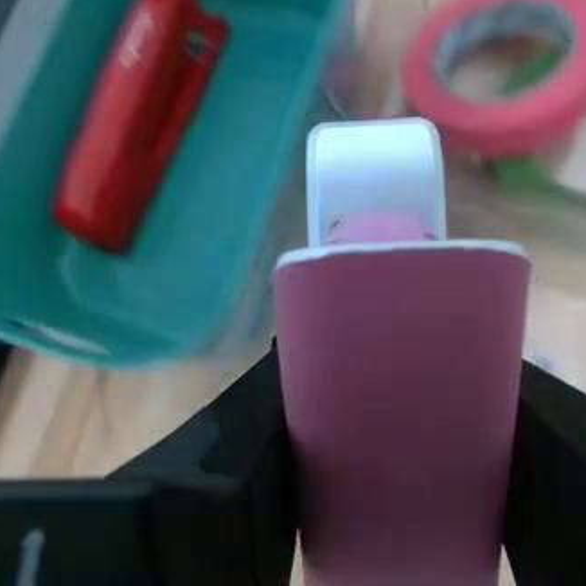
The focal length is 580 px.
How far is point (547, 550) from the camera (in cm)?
7.4
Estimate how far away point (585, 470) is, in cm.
6.4
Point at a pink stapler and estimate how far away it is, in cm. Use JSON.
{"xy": [399, 371], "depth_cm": 7.2}
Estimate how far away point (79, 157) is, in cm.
33.8
